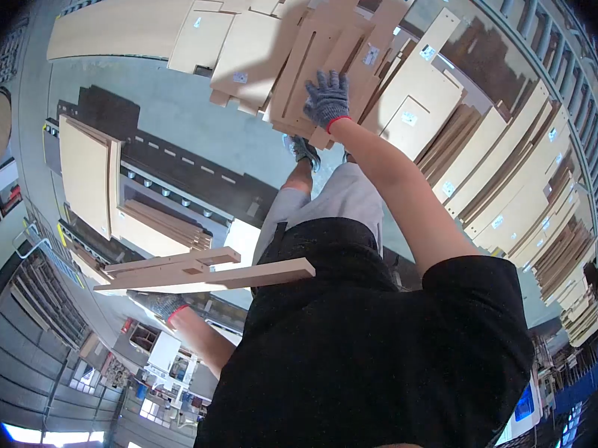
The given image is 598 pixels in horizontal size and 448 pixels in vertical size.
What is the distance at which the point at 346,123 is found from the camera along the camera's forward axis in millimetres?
467

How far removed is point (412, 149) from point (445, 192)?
0.213m

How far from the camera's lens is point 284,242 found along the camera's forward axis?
19.56 inches

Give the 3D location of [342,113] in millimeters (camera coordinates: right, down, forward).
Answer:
(105, -273, 511)

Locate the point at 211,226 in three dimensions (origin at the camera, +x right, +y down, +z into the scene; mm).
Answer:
(-539, 15, 1354)

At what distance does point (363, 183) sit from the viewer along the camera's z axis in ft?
1.960

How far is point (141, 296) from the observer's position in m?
0.424

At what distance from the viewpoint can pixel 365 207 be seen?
537 mm

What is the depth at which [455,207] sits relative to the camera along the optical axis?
0.722 m

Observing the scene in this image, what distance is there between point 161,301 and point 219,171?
1.198m

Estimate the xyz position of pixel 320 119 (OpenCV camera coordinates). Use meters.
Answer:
(0.054, -0.262, 0.532)

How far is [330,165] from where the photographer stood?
1.433 meters

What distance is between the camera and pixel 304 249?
452mm

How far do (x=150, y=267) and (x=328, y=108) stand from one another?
0.554m

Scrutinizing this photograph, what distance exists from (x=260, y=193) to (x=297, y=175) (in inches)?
19.55

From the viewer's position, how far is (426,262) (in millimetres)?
243
